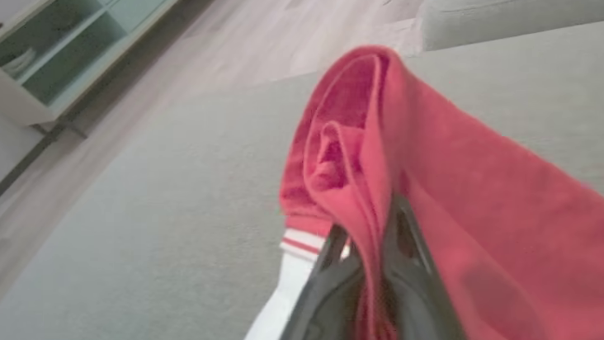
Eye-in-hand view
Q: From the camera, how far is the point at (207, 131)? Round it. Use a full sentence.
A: The estimated depth of the point at (207, 131) from the camera is 52 centimetres.
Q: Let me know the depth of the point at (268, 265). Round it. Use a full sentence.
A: In camera coordinates, the point at (268, 265) has a depth of 30 centimetres.
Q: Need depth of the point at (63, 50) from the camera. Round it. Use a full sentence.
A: Looking through the camera, the point at (63, 50) is about 207 centimetres away.
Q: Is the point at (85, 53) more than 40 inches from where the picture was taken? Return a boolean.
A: True
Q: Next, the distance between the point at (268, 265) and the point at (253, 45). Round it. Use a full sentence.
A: The vector from the point at (268, 265) to the point at (253, 45) has a length of 154 centimetres.
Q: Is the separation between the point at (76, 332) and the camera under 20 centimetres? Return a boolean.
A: False
